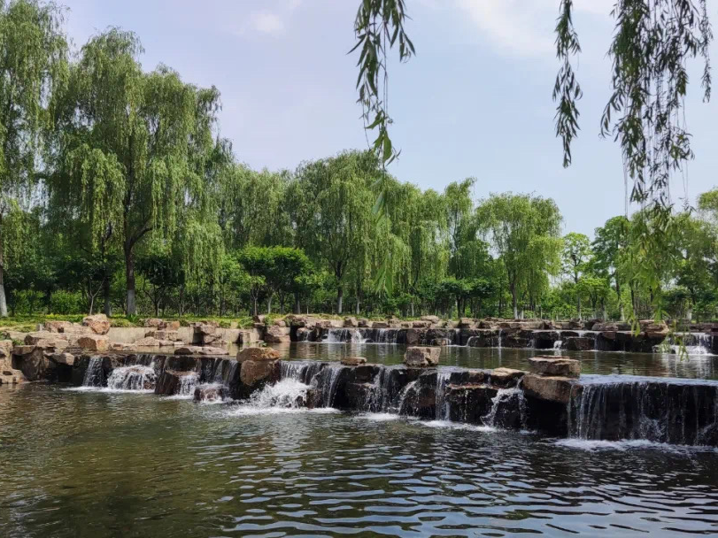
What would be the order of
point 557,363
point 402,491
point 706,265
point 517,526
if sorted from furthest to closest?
1. point 706,265
2. point 557,363
3. point 402,491
4. point 517,526

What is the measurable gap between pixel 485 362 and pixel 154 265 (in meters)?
19.3

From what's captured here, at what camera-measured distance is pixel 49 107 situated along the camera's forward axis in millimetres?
25157

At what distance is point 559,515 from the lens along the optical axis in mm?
6180

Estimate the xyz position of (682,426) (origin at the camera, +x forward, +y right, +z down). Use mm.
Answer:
(10120, 5701, 2772)

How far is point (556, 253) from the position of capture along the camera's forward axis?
133 feet

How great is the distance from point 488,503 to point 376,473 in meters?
1.75

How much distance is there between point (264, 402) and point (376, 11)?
494 inches

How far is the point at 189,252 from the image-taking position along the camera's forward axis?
27.8 metres

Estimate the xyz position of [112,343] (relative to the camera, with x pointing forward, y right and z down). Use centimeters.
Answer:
(2310, -940, 287)

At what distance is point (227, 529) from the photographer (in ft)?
19.2

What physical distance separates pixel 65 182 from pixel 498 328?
21.5 metres

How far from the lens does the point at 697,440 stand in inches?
388

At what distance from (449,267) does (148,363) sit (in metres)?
33.0

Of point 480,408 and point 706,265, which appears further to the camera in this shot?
point 706,265

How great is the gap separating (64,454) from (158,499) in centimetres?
310

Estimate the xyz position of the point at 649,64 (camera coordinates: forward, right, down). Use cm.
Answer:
(405, 204, -144)

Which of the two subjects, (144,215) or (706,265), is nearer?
(144,215)

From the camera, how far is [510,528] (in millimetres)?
5825

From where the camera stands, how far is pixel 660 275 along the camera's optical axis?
4274 millimetres

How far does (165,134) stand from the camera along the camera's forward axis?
2834 centimetres

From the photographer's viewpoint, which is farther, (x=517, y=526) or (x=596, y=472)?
(x=596, y=472)

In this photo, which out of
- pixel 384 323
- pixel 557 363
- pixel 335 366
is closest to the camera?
pixel 557 363
